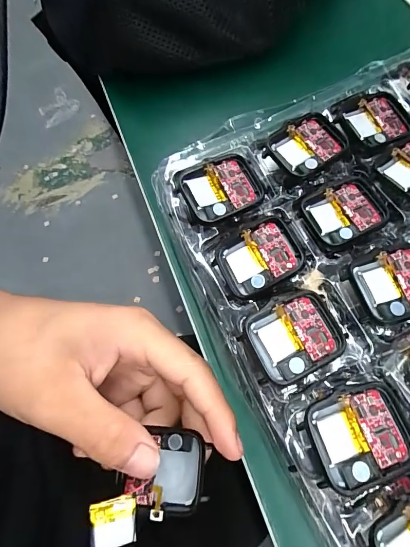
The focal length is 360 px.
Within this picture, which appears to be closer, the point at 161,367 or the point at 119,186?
the point at 161,367

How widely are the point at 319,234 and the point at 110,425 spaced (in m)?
0.142

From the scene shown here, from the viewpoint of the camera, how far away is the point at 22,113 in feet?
4.396

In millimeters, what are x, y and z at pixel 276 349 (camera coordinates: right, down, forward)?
(36, 36, 169)

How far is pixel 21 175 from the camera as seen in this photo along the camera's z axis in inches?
48.28

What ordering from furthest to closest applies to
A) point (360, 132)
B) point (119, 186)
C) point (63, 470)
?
point (119, 186), point (63, 470), point (360, 132)

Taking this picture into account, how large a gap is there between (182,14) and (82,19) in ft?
0.312

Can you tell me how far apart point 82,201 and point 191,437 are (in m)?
1.081

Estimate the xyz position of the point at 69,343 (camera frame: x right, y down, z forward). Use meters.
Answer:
(-0.062, 0.033, 0.184)

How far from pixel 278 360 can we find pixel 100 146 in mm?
1201

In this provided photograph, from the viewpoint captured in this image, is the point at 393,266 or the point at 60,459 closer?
the point at 393,266

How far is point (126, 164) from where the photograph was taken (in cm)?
116.5

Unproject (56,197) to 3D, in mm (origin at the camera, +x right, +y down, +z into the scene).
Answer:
(-445, -243, 1181)

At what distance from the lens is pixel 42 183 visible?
1.212 m

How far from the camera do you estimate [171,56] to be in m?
0.300

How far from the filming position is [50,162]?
1.235m

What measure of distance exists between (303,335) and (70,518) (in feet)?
0.943

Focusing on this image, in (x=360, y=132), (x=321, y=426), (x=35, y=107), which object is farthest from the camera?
(x=35, y=107)

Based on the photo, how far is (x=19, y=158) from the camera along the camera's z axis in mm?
1259

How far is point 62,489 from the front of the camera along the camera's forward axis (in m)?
0.338

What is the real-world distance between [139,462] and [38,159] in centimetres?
127.0

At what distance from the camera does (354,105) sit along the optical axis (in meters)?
0.216

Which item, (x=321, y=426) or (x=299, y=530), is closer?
(x=321, y=426)
